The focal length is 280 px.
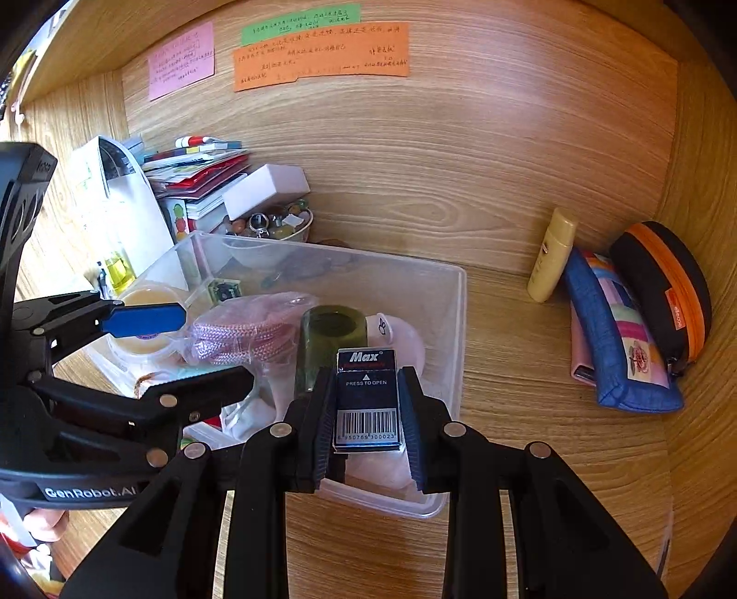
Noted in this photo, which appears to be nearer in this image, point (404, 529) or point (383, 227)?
point (404, 529)

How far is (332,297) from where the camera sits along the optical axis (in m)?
0.242

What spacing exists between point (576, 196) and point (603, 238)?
6.5 centimetres

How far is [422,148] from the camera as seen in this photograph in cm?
25.5

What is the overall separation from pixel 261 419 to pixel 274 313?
0.064 m

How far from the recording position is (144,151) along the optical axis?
319 millimetres

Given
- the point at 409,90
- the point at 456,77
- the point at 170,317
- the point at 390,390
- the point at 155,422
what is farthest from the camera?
the point at 409,90

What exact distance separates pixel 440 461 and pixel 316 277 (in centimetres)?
18.7

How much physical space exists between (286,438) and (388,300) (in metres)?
0.164

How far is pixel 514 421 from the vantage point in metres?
0.178

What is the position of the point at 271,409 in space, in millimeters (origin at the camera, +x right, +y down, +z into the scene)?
(-52, 58, 147)

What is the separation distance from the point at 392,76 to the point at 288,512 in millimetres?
366

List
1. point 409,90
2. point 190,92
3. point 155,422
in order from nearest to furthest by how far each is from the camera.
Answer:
point 155,422 < point 409,90 < point 190,92

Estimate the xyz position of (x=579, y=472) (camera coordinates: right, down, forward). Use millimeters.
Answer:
(158, 122, 136)

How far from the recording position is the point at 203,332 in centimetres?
14.7

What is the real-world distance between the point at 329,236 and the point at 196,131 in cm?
25.1

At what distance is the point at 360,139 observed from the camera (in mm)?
265

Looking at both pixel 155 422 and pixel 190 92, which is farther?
pixel 190 92

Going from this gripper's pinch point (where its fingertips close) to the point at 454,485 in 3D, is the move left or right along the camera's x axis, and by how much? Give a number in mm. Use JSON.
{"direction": "right", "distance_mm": 22}

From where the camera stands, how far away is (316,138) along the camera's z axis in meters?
0.275

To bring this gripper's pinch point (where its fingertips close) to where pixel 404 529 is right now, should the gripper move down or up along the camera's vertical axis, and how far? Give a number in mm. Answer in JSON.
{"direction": "down", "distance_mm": 95}

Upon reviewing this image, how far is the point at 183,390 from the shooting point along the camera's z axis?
0.300 feet

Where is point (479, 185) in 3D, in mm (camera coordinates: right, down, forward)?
(121, -127, 263)

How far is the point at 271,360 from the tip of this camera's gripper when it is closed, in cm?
5.8

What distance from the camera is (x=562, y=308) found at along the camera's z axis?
0.265m

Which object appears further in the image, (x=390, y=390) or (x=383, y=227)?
(x=383, y=227)

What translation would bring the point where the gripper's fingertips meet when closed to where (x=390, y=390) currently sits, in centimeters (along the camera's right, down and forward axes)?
(1.0, -0.1, -1.3)
